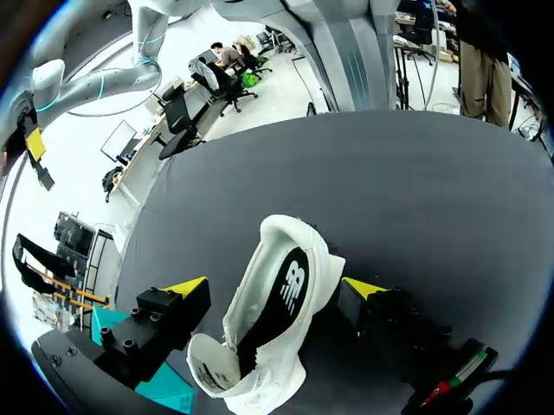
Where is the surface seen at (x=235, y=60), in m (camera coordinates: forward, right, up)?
(2.411, -0.734, 2.741)

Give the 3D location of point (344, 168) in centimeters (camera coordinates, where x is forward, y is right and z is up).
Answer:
(29.1, 11.7, 7.5)

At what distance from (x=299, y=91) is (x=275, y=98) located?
339 mm

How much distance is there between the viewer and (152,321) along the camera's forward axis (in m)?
0.05

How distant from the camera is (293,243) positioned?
0.20 m

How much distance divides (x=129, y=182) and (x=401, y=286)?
261.6 centimetres

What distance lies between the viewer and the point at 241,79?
8.379 ft

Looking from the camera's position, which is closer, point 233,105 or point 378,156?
point 378,156

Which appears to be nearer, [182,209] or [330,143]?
[330,143]

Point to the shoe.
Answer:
(279, 315)

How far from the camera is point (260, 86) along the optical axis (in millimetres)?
2667

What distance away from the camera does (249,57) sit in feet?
8.16

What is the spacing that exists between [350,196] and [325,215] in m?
0.05

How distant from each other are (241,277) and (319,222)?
0.15 metres

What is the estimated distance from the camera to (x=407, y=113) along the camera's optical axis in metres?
0.28

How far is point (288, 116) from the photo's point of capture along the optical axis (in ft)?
5.80

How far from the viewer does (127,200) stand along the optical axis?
6.697ft

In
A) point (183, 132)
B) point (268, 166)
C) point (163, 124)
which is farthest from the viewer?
point (163, 124)
